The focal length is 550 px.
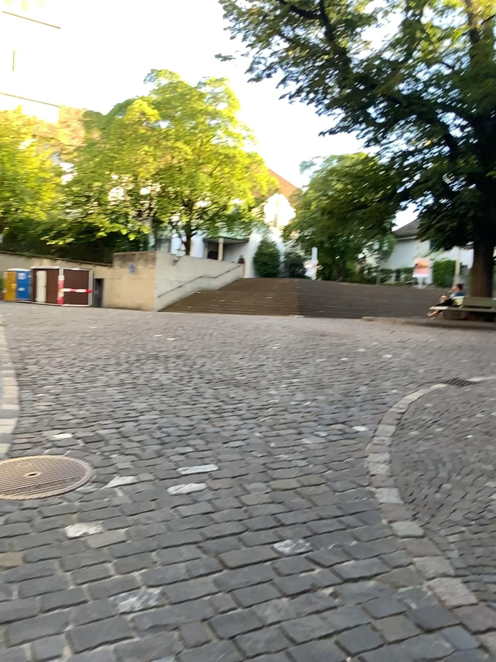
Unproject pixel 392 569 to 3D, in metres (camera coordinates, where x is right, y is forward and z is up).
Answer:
(0.68, 2.56, -1.14)

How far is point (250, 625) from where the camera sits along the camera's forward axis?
2084 millimetres

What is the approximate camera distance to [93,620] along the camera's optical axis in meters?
2.06

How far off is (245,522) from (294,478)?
29.0 inches

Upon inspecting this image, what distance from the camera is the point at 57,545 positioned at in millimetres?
2580

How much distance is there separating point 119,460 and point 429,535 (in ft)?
6.57

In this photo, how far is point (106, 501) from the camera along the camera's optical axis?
3.06 meters

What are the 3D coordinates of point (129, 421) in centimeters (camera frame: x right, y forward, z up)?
(-98, 457, -81)

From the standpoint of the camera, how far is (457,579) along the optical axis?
2.48 metres

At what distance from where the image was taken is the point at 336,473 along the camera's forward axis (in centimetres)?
372

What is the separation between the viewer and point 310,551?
267 cm

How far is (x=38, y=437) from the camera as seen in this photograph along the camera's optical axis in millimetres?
4125

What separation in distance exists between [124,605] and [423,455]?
264cm

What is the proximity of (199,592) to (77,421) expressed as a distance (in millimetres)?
2557

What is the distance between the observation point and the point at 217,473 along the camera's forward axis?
3.56 meters

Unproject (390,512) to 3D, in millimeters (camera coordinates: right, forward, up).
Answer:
(823, 3156, -1082)
